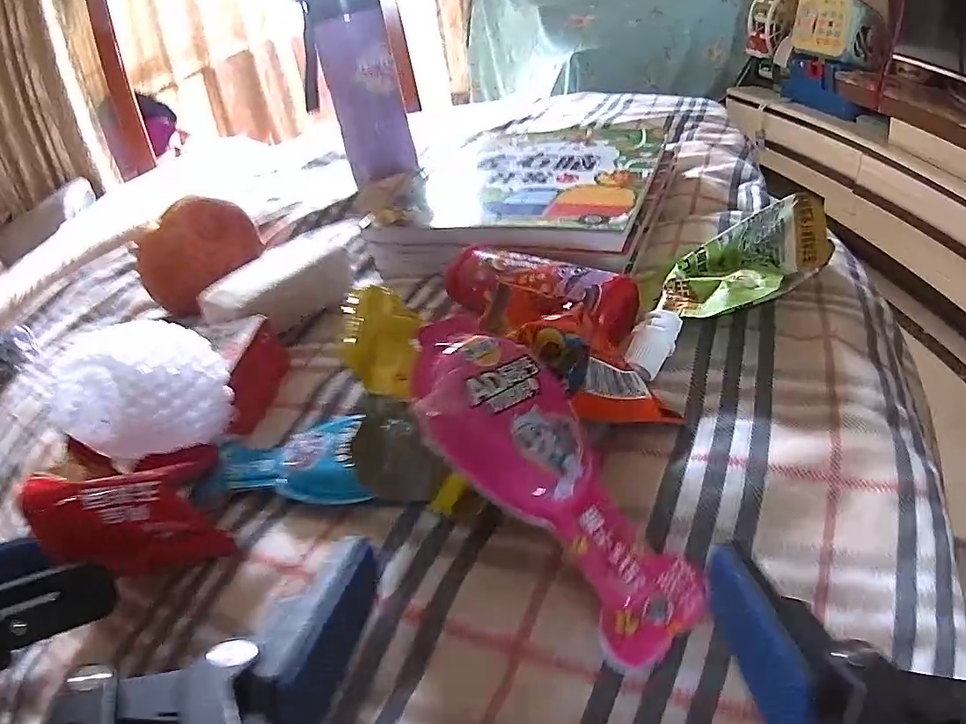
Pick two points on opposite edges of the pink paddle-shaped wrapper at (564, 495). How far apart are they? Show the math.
Physical size: about 10.2 cm
Opposite edges: (434, 337), (680, 636)
Size in the image = sqrt((680 - 434)^2 + (636 - 337)^2) = 387 px
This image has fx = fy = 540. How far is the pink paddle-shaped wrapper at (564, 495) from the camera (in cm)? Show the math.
Depth = focal length * physical size / size in the image = 540 * 10.2 / 387 = 14.2 cm
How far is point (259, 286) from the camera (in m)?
0.253
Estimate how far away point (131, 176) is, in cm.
181.4
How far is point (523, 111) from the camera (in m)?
0.514
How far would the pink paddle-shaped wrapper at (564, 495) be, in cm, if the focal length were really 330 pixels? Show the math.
Depth = focal length * physical size / size in the image = 330 * 10.2 / 387 = 8.7 cm
